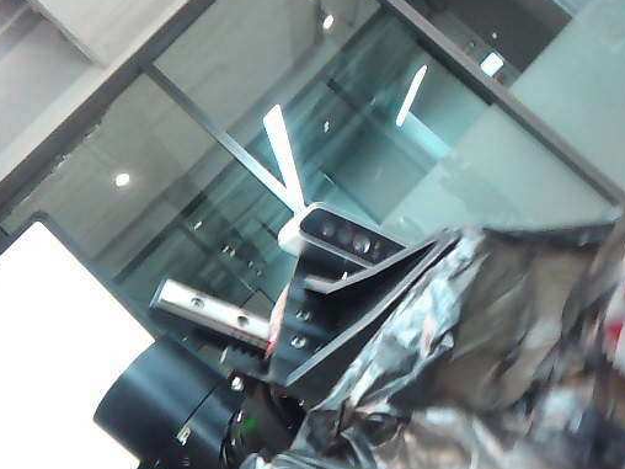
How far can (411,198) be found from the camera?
9.125 feet

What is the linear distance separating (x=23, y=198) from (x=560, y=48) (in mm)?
2781

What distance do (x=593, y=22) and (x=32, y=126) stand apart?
2.778 metres

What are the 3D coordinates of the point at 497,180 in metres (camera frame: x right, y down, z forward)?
(0.909, -0.266, 2.751)

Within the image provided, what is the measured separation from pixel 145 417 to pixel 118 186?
324.3 cm

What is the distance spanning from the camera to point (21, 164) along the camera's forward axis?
2.644m

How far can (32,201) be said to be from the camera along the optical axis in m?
2.889

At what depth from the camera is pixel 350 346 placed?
8.27 inches

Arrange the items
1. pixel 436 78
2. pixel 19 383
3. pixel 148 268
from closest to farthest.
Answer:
pixel 19 383, pixel 436 78, pixel 148 268

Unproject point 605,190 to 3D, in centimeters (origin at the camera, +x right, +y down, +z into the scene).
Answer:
(140.0, -21.1, 268.3)

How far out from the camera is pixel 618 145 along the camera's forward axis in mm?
2735

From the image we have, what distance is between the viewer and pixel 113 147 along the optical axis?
3.072 m

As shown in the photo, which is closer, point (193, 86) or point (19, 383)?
point (19, 383)

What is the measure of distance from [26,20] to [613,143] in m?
2.888

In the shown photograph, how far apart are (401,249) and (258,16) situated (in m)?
3.169

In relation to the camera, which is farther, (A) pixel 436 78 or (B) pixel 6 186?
(A) pixel 436 78

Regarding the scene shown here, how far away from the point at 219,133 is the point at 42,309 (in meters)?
2.086

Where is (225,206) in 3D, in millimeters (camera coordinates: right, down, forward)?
(-587, -191, 3782)

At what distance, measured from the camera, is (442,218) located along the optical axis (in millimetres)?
2744

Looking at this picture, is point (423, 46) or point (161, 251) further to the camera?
point (161, 251)

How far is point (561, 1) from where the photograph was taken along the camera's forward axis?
2.925 metres

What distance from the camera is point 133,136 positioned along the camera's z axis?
3113 millimetres

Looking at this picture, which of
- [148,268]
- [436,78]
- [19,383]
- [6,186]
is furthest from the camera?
[148,268]
